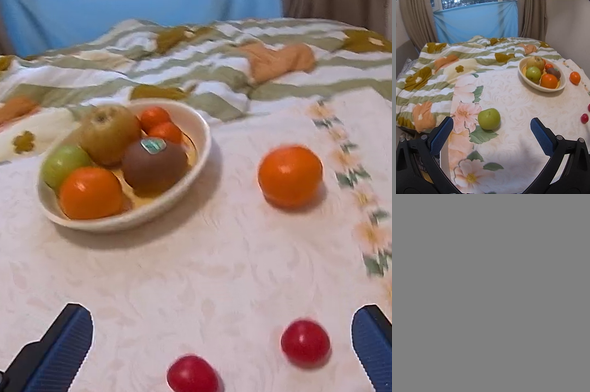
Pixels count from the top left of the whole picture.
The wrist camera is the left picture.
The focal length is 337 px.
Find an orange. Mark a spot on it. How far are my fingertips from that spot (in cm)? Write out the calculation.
Where the fingertips would meet: pixel (222, 309), depth ≈ 12.9 cm
Orange: pixel (289, 177), depth ≈ 28.0 cm
Forward = object depth - fingertip depth = 28.0 - 12.9 = 15.1 cm
Right of the fingertips ≈ 5.8 cm
Down from the fingertips ≈ -7.1 cm
Distance = sqrt(forward^2 + right^2 + down^2) = sqrt(15.1^2 + 5.8^2 + (-7.1)^2) = 17.7 cm
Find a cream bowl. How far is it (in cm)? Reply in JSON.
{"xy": [197, 134], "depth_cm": 36.0}
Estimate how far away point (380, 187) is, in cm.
30.3
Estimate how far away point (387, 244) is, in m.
0.26
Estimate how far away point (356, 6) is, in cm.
115.8
